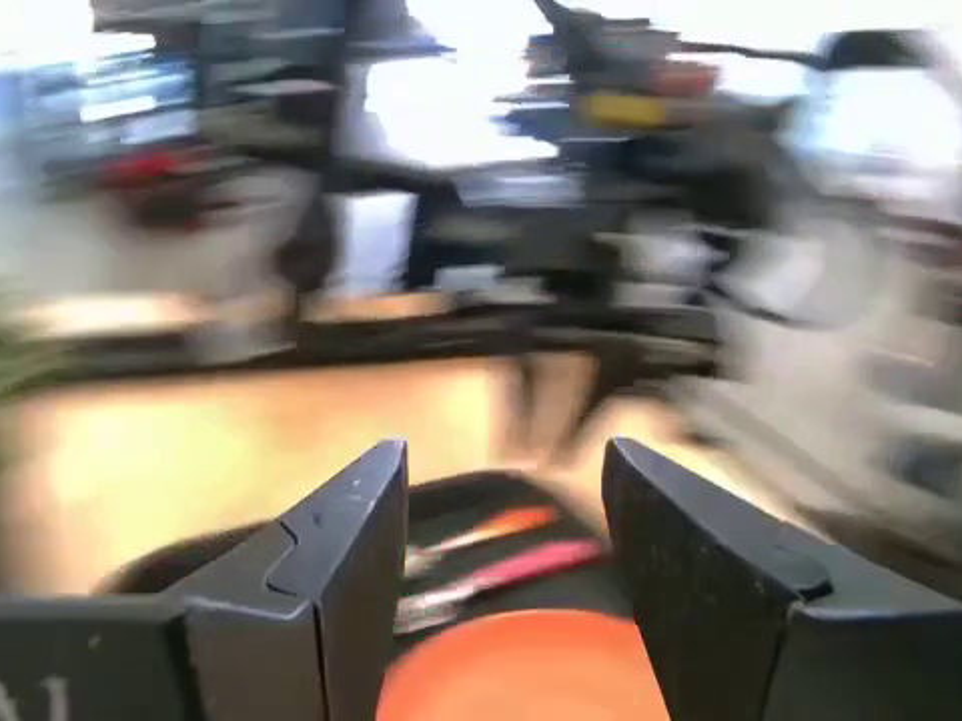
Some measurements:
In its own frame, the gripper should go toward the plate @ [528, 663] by 1.5 inches right and 9.4 inches down.
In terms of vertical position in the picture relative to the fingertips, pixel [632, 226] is further up.
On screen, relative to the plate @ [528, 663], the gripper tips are higher.
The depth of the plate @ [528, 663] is 14.9 inches.
